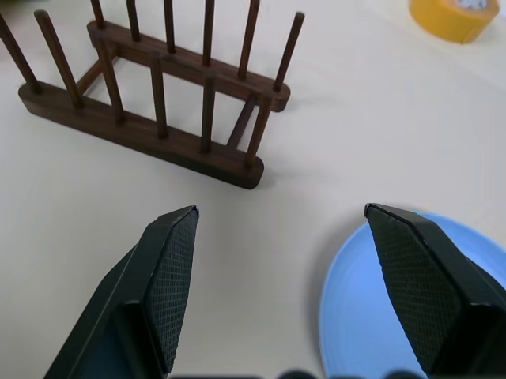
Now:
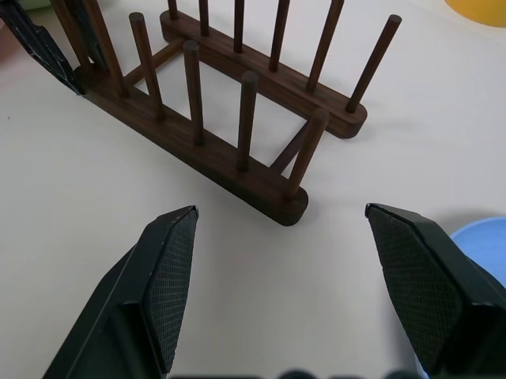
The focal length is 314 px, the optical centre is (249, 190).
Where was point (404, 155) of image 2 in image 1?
[323, 118]
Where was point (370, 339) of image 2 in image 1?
[329, 255]
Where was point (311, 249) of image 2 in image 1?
[272, 203]
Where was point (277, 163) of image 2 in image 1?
[231, 141]
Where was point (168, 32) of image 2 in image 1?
[97, 41]
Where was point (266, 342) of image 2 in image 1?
[258, 276]
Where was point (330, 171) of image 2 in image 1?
[271, 141]
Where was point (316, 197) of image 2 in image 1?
[268, 161]
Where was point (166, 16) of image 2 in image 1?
[93, 27]
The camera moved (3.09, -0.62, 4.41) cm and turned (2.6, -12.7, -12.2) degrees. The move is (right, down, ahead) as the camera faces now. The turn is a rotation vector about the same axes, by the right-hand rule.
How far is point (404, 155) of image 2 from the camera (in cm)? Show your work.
In image 1: (323, 118)
Lens distortion: small
With the camera's turn undone = (323, 118) rotated by (-2.6, 12.7, 12.2) degrees = (414, 154)
Parallax in x = 414 - 404 = 10 px
Pixels from centre = 414 - 249 = 165 px
Depth = (focal length · move right - pixels from centre · move ahead) / parallax = (314 · 3.09 - 165 · 4.41) / 10 = (970.26 - 727.65) / 10 = 242.61 / 10 = 24.3 cm
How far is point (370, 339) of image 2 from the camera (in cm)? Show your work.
In image 1: (329, 255)
Lens distortion: small
With the camera's turn undone = (329, 255) rotated by (-2.6, 12.7, 12.2) degrees = (391, 301)
Parallax in y = 301 - 339 = -38 px
Pixels from centre = 301 - 190 = 111 px
Depth = (focal length · move down - pixels from centre · move ahead) / parallax = (314 · (-0.62) - 111 · 4.41) / (-38) = (-194.68 - 489.51) / (-38) = -684.19 / (-38) = 18.0 cm
